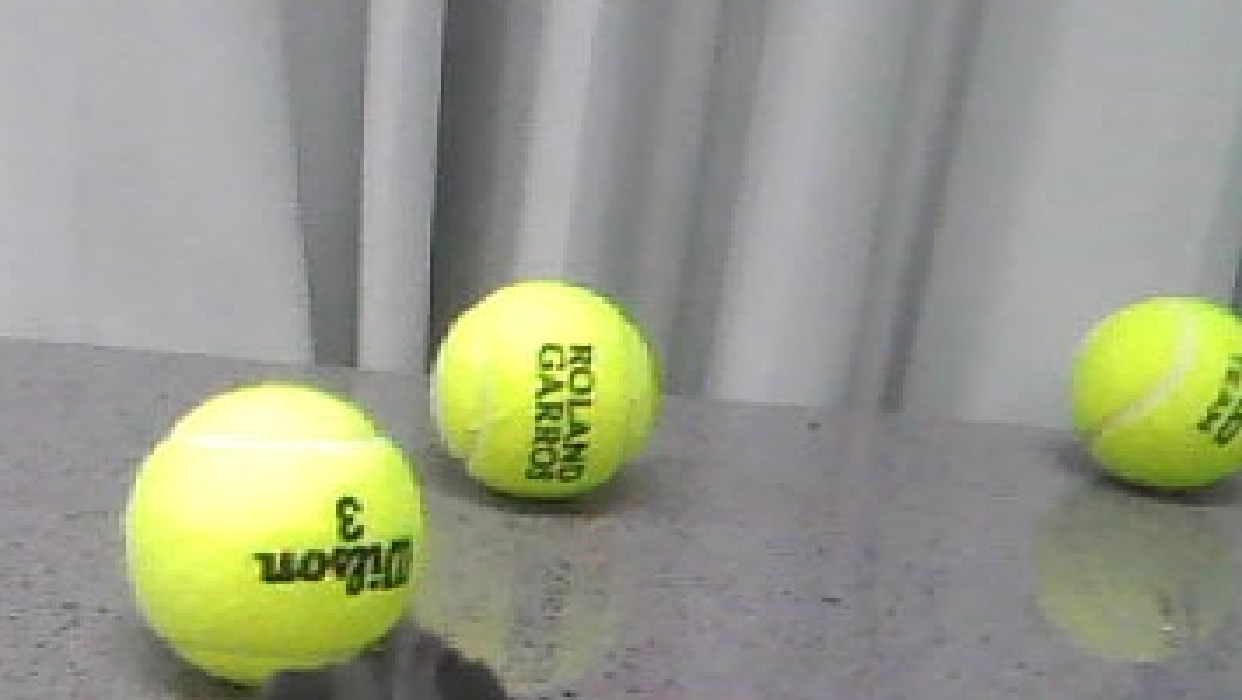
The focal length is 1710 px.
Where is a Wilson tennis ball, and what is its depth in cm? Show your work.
Pixel: (271, 509)
Opposite edges: (131, 569), (417, 487)
Span in pixels = sqrt((417 - 131)^2 + (569 - 487)^2) = 298 px
Actual span: about 6.7 cm
Distance from the camera = focal length * actual span / span in pixels = 1710 * 6.7 / 298 = 38.4 cm
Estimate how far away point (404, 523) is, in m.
0.384
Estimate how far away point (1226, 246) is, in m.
0.647
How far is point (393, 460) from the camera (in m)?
0.393
